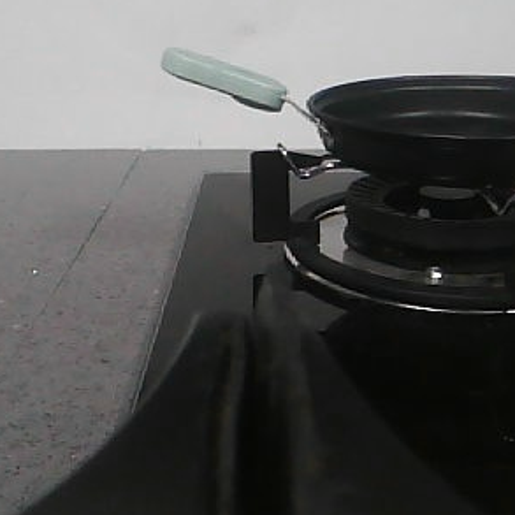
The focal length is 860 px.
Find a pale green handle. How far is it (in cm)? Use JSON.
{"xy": [220, 78], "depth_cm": 39.6}
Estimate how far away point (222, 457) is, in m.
0.085
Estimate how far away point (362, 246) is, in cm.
44.4
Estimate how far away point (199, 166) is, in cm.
68.0
